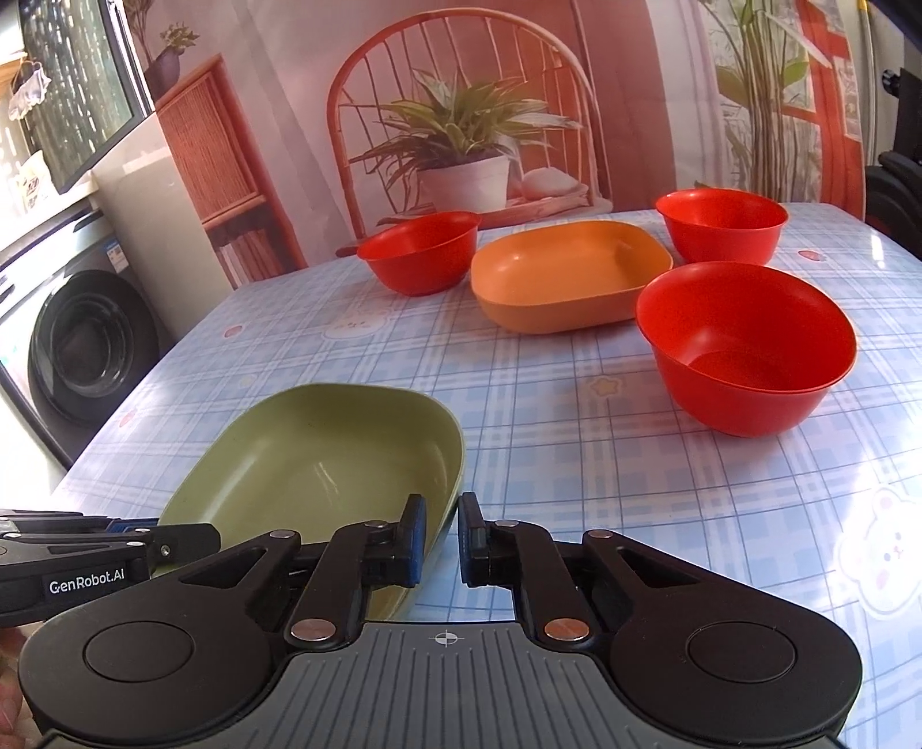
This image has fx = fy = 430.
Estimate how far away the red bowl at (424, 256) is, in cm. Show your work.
True size ≈ 9.3 cm
Opposite edges: (372, 271), (476, 240)
Apparent size = √((476 − 372)² + (271 − 240)²) = 109 px
Distance from the camera = focal length × true size / apparent size = 430 × 9.3 / 109 = 36.7 cm
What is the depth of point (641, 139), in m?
0.502
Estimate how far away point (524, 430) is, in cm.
21.9
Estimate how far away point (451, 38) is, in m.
0.444
